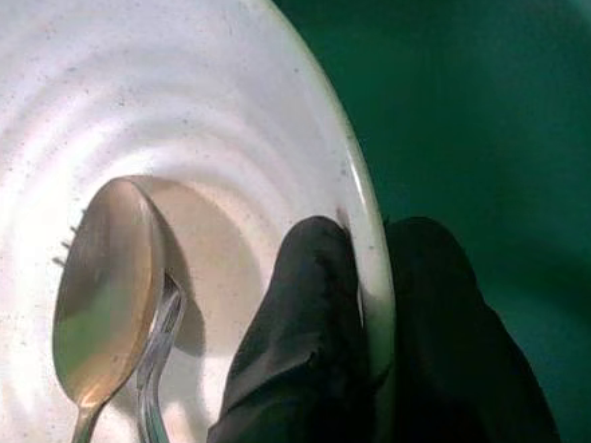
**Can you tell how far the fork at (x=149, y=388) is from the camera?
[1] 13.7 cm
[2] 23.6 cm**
[1] 13.7 cm

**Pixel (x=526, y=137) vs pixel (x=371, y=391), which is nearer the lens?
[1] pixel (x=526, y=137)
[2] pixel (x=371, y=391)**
[2] pixel (x=371, y=391)

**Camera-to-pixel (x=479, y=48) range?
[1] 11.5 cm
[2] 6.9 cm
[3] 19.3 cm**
[1] 11.5 cm

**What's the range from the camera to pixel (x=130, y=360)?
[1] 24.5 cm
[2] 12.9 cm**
[2] 12.9 cm

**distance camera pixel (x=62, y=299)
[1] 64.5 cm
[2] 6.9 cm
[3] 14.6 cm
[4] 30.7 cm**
[3] 14.6 cm

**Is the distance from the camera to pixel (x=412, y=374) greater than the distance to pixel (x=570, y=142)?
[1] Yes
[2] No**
[2] No

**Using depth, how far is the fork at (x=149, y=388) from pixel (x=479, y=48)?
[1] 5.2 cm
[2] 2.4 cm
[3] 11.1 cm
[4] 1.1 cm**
[3] 11.1 cm

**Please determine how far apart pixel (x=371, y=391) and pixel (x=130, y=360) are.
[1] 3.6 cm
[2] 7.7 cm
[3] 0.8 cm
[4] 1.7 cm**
[2] 7.7 cm

